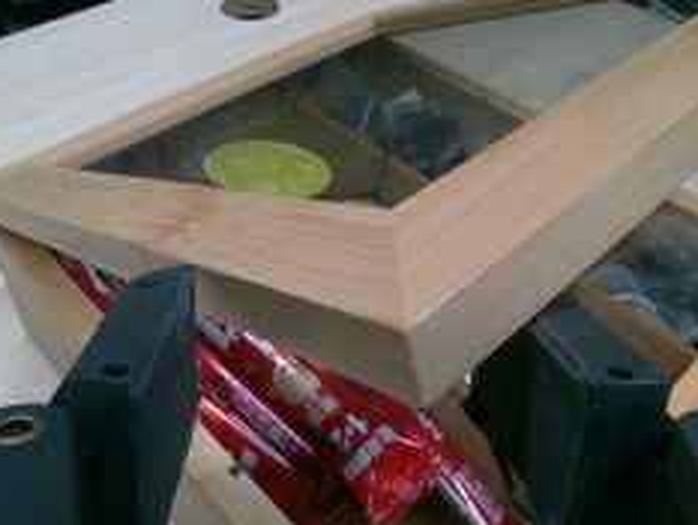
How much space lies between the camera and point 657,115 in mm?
111

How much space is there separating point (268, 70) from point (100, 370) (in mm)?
263

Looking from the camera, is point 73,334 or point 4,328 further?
point 4,328

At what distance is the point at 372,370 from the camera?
8.7cm

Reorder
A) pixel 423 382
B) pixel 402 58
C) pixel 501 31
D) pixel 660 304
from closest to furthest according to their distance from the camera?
pixel 423 382 → pixel 660 304 → pixel 501 31 → pixel 402 58

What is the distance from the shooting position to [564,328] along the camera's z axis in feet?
0.284

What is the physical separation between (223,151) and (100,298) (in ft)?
0.274

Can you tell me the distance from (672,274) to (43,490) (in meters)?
0.261

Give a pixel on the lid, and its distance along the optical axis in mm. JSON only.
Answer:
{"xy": [429, 250], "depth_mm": 91}

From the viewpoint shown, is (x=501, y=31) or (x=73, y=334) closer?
(x=73, y=334)

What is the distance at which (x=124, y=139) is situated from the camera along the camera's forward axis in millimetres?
269

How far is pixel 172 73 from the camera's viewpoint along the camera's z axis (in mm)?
464

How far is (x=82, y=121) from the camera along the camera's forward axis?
414mm

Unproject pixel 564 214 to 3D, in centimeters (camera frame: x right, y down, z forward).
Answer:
(2.9, -0.6, 9.2)

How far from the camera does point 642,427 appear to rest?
0.240ft

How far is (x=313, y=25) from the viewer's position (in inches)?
20.80

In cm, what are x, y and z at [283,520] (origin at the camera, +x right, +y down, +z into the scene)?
(-1.8, 6.8, 16.8)
